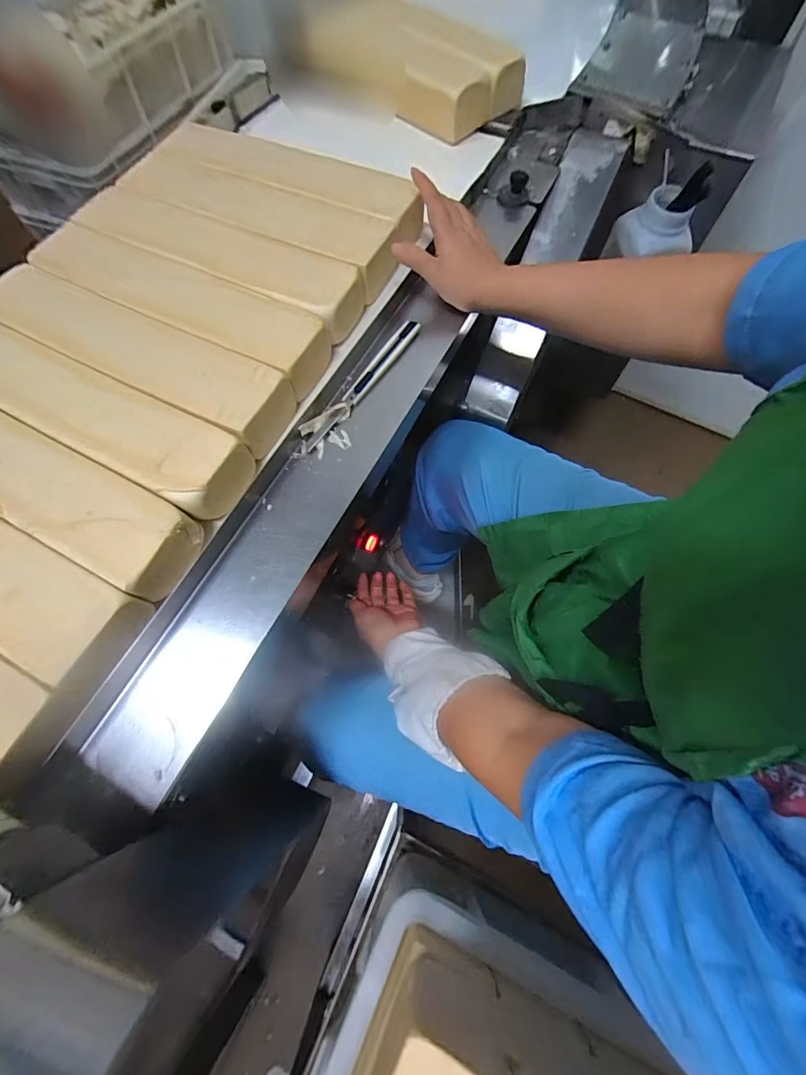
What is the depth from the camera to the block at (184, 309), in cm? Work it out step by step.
Edges: (56, 231), (325, 371)
Actual size across the view ~ 33.4 cm
Apparent size = sqrt((325 - 56)**2 + (371 - 231)**2) = 303 px
Focal length ~ 410 px
Distance from the camera = focal length * actual size / apparent size = 410 * 33.4 / 303 = 45.2 cm
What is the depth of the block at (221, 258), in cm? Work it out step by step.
Edges: (102, 192), (362, 316)
Actual size across the view ~ 32.9 cm
Apparent size = sqrt((362 - 102)**2 + (316 - 192)**2) = 288 px
Distance from the camera = focal length * actual size / apparent size = 410 * 32.9 / 288 = 46.8 cm
